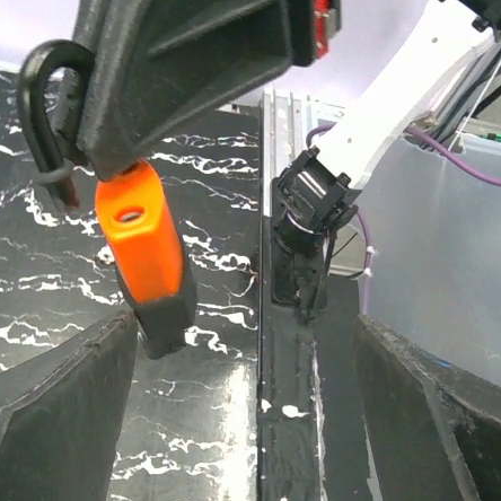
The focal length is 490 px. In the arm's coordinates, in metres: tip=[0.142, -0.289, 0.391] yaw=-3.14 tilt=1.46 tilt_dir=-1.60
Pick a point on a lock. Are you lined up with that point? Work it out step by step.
Lock: pixel (141, 244)
Where the gripper would land if it went straight down: (148, 496)
Error right in the image ≈ -0.033 m
Error up in the image ≈ 0.009 m
Image right, in the arm's axes = (cos(yaw), sin(yaw)) = (cos(-3.14), sin(-3.14)) = (-1.000, -0.002)
Image up, in the arm's axes = (-sin(yaw), cos(yaw)) = (0.002, -1.000)
Move = error right × image right + error up × image up = -0.033 × (-1.000, -0.002) + 0.009 × (0.002, -1.000) = (0.033, -0.009) m
Target = tip + move = (0.142, -0.289) + (0.033, -0.009) = (0.175, -0.298) m
Length of the move = √(0.033² + (-0.009)²) = 0.034 m
Lined up (within 0.02 m)? 0.034 ≥ 0.02, so no
